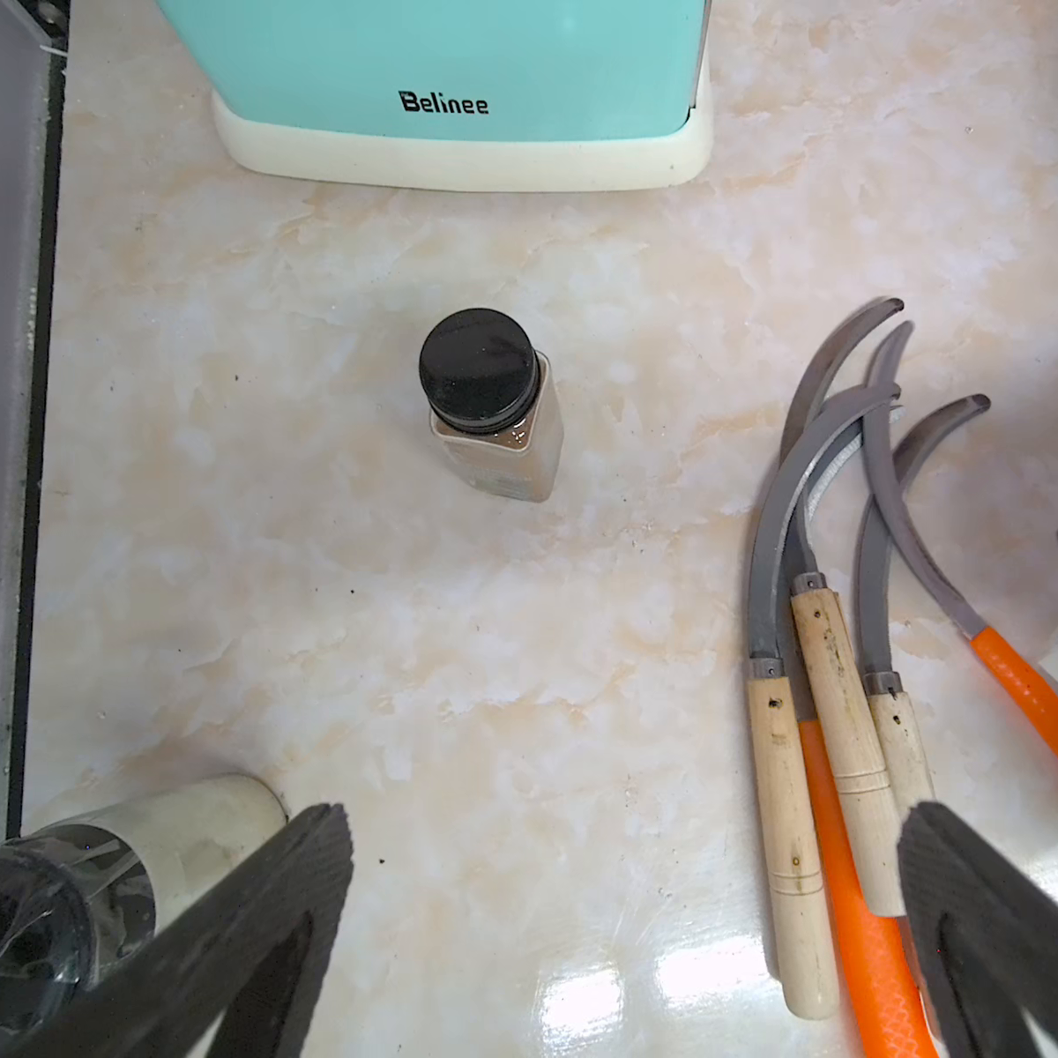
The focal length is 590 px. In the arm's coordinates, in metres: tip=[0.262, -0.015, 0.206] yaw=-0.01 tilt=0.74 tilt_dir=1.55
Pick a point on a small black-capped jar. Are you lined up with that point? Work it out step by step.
Small black-capped jar: pixel (488, 404)
Where the gripper would land if lowered vertically: (613, 734)
Gap right in the image ~ -0.044 m
Gap up in the image ~ 0.112 m
Image right, in the arm's axes = (cos(yaw), sin(yaw)) = (cos(-0.01), sin(-0.01)) = (1.000, -0.010)
Image up, in the arm's axes = (-sin(yaw), cos(yaw)) = (0.010, 1.000)
Move = gap right * image right + gap up * image up = -0.044 * (1.000, -0.010) + 0.112 * (0.010, 1.000) = (-0.043, 0.112) m
Goal = tip + move = (0.262, -0.015) + (-0.043, 0.112) = (0.219, 0.097) m
Distance to move = sqrt((-0.043)**2 + 0.112**2) = 0.120 m
Lined up (within 0.02 m)? 0.120 >= 0.02, so no
